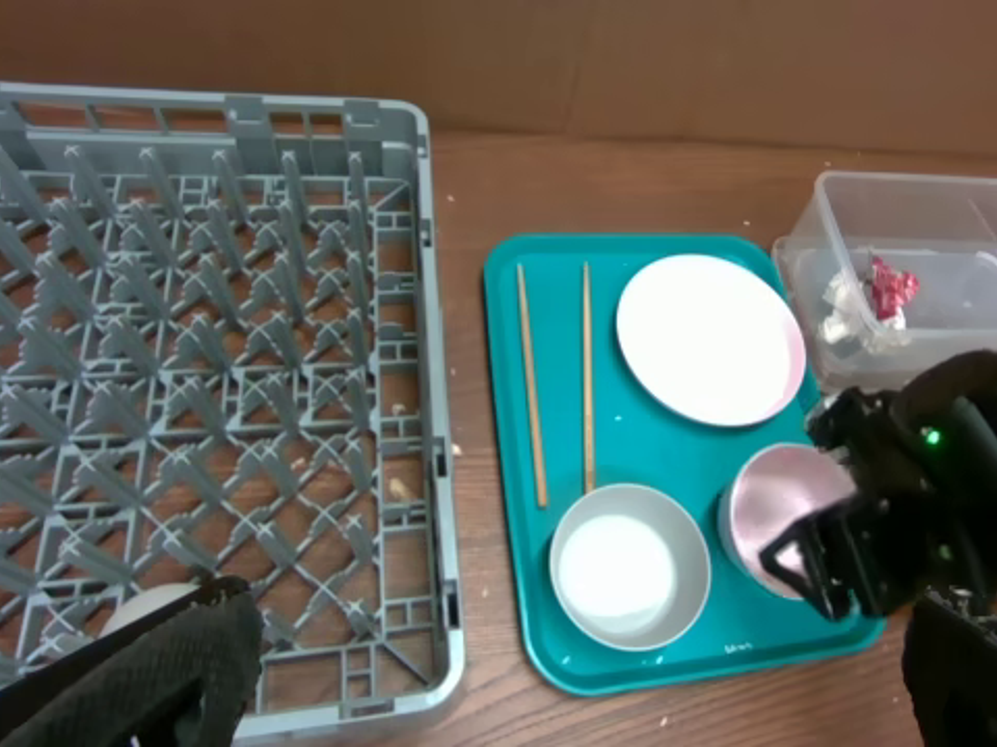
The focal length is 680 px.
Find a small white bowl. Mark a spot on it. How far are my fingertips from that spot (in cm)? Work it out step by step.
Where the fingertips would meet: pixel (578, 614), depth ≈ 9.5 cm
Small white bowl: pixel (632, 573), depth ≈ 52.7 cm
Forward = object depth − fingertip depth = 52.7 − 9.5 = 43.2 cm
Right of the fingertips ≈ 3.7 cm
Down from the fingertips ≈ 12.1 cm
Distance = √(forward² + right² + down²) = √(43.2² + 3.7² + 12.1²) = 45.0 cm
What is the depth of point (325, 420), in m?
0.536
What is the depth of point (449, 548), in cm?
41.8
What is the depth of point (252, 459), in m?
0.498
